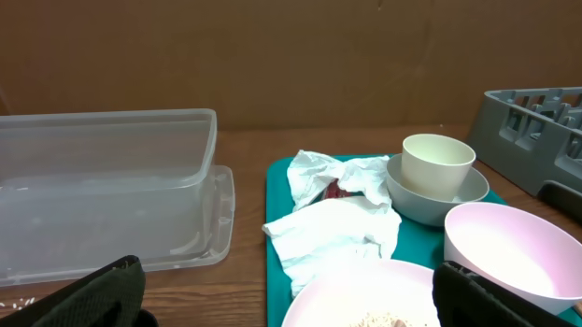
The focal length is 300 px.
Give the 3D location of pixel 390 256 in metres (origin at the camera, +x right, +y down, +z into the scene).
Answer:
(0.103, 0.096, 0.310)

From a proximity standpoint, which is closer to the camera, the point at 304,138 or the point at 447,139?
the point at 447,139

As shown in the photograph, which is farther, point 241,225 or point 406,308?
point 241,225

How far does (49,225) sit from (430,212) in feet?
1.270

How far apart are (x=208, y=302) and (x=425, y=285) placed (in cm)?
20.1

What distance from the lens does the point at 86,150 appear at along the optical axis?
421mm

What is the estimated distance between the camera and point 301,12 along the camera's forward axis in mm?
517

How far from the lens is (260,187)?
44.0 cm

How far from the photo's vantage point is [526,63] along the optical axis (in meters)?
0.615

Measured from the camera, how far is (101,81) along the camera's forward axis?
1.779 ft

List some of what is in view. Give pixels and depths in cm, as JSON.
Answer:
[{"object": "red wrapper", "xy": [335, 191], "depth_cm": 39.1}]

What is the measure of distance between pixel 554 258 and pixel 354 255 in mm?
192

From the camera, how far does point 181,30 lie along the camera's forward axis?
51.2 cm

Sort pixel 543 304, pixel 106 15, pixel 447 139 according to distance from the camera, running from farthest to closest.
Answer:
pixel 106 15
pixel 447 139
pixel 543 304

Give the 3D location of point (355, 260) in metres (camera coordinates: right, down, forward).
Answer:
(0.066, 0.099, 0.311)

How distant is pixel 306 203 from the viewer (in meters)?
0.376

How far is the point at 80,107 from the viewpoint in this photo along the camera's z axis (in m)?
0.564

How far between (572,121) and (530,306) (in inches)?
26.48
